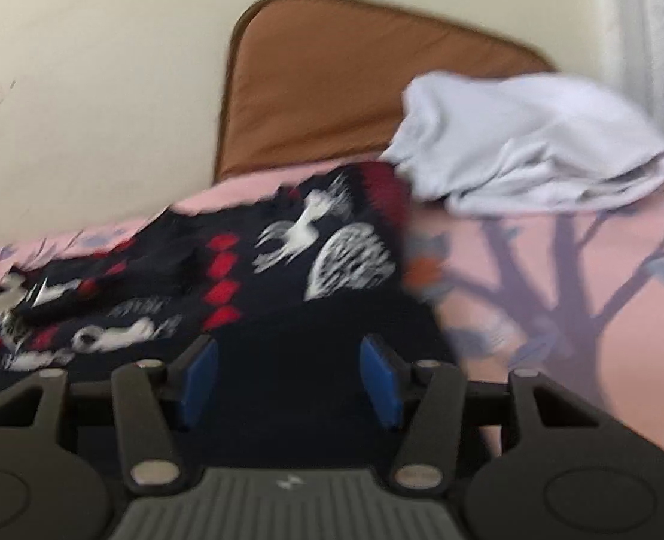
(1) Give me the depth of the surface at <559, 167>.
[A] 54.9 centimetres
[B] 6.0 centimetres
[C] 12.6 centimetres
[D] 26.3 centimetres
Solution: [D]
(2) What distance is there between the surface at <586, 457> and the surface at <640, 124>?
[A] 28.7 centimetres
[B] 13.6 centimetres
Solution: [A]
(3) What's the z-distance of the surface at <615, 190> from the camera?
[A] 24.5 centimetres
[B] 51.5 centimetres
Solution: [A]
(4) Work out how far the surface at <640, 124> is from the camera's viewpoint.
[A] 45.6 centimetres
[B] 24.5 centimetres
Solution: [B]
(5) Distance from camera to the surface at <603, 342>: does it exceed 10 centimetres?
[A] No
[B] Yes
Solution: [B]
